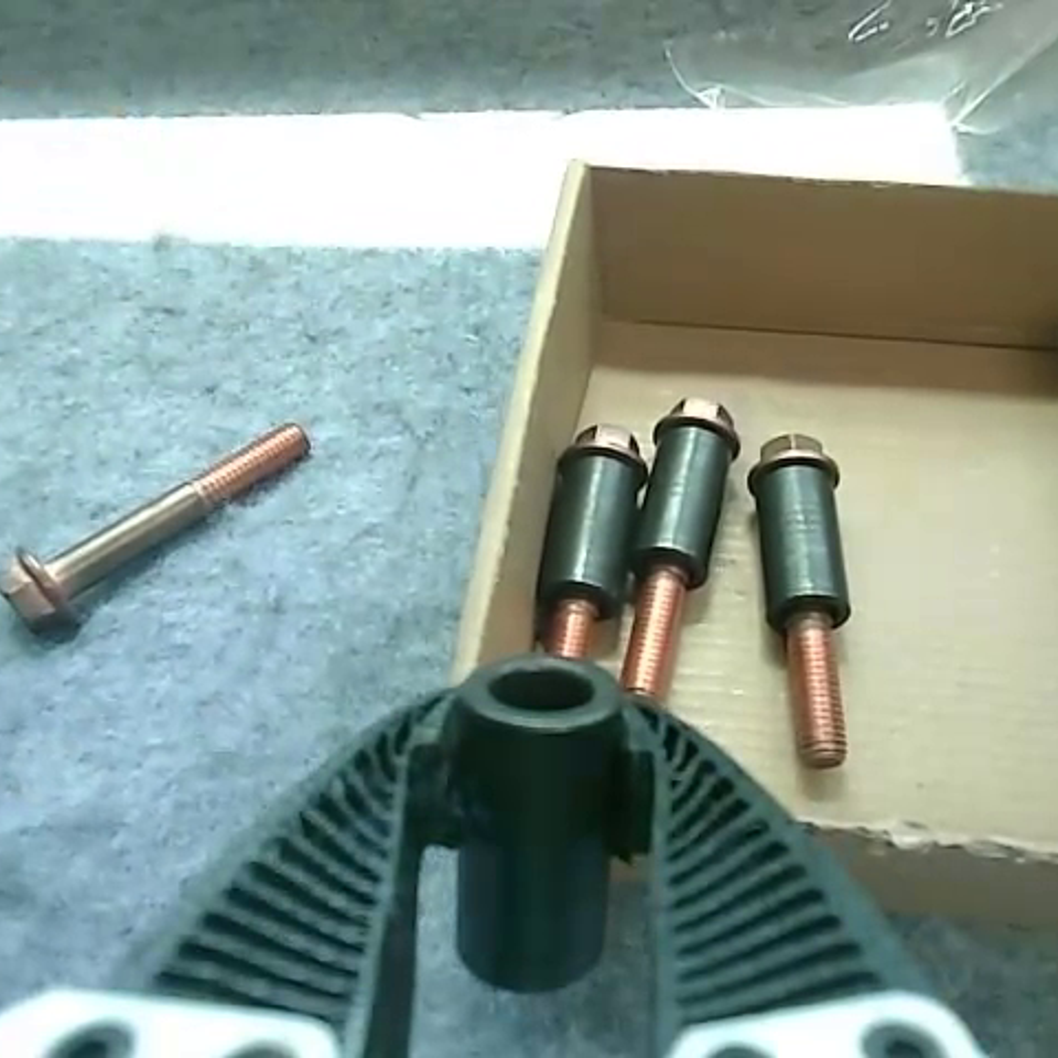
How wide must the gripper open to fit around the black sleeve? Use a full sentence.
Width-wise, the black sleeve comes in at 0.8 inches.

What's the end-to-end length of the black sleeve? Use a full sentence.
At full length, the black sleeve measures close to 1.6 inches.

Looking at this photo, is the black sleeve or the cardboard box farther from where the picture was taken? Use a full sentence.
Between the black sleeve and the cardboard box, the object deeper in the scene is the cardboard box.

